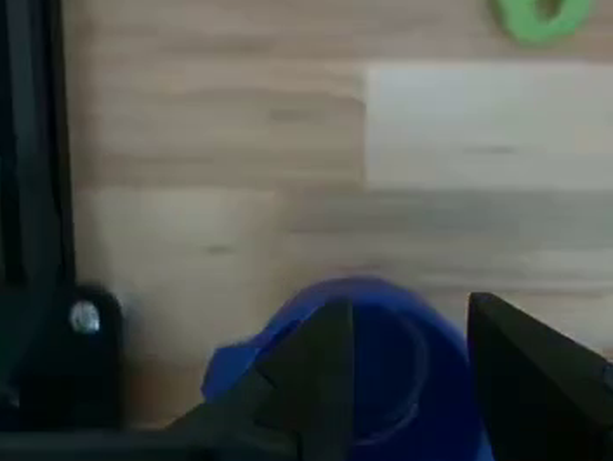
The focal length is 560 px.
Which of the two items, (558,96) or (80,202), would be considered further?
(80,202)

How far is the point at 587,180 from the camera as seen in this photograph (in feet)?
0.620

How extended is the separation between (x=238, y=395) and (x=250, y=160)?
140mm

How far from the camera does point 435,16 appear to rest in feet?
0.613

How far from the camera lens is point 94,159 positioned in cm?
20.6

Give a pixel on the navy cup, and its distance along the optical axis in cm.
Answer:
[370,399], 18.0 cm

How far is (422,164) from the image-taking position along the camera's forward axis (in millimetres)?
194

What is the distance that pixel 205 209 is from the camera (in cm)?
20.5

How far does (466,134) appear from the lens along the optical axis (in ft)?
0.628

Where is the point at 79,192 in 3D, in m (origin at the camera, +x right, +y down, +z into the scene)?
(-0.081, -0.014, 0.209)

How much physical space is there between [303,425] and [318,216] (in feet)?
0.466

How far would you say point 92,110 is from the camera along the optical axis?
20.4 centimetres

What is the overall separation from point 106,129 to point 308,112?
72 mm

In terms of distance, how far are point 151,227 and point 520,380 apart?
15.7 centimetres

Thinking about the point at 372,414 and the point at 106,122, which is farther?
the point at 106,122

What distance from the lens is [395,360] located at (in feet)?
0.588

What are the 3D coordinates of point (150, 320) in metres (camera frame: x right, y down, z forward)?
(-0.057, 0.033, 0.213)
